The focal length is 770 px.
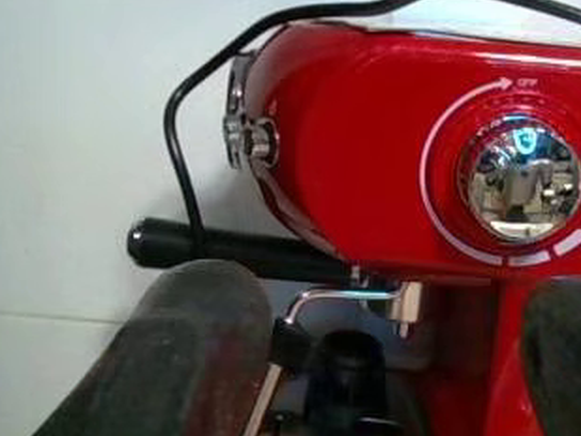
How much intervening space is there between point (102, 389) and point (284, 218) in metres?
0.278

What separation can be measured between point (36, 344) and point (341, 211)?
1.185ft

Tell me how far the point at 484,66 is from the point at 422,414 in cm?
26.1

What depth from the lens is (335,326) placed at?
0.514 m

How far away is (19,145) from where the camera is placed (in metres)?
0.545

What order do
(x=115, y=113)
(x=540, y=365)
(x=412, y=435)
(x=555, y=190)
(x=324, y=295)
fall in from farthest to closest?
(x=115, y=113) → (x=412, y=435) → (x=324, y=295) → (x=555, y=190) → (x=540, y=365)

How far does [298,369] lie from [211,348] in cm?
29.0

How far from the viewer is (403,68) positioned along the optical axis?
0.293 m

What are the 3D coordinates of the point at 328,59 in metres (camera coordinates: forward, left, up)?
(0.306, -0.015, 0.063)

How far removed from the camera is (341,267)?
1.363 feet

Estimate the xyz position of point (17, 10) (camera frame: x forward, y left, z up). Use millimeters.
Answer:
(520, 182, 138)

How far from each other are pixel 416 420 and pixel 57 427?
0.429 metres

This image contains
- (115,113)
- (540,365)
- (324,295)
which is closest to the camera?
(540,365)

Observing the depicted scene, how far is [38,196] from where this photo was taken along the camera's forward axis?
1.814ft

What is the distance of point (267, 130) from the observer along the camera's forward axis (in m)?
0.324

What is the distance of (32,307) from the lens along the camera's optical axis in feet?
1.890

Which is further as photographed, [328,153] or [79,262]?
[79,262]

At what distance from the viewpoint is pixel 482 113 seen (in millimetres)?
289

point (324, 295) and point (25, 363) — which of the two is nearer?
point (324, 295)

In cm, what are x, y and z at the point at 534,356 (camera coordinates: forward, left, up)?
(9.2, -3.0, -1.7)

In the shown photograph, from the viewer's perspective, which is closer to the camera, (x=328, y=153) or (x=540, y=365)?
(x=540, y=365)

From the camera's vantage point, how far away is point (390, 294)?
1.159 feet

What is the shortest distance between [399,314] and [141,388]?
0.343 meters
